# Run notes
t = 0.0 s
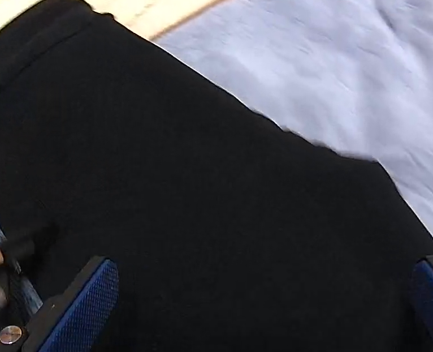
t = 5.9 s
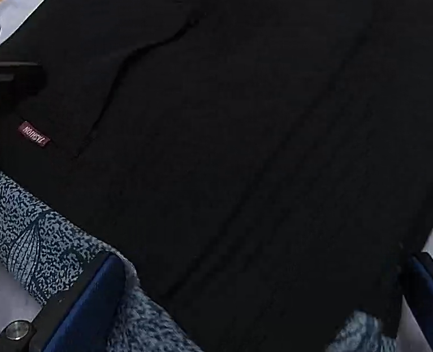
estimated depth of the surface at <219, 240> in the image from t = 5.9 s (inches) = 4.5
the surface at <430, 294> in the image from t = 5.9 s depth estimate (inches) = 3.2
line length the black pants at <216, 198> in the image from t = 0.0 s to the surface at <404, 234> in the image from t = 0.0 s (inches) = 3.4
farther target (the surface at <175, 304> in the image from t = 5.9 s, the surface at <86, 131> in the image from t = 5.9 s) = surface at <86, 131> in the image from t = 5.9 s
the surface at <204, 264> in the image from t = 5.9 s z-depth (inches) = 4.4
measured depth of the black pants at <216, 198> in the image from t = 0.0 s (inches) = 6.2
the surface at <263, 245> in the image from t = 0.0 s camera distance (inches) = 5.7
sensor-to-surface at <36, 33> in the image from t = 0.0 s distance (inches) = 9.1
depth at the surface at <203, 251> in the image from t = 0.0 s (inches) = 5.8
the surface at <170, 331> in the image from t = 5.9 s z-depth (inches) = 4.0
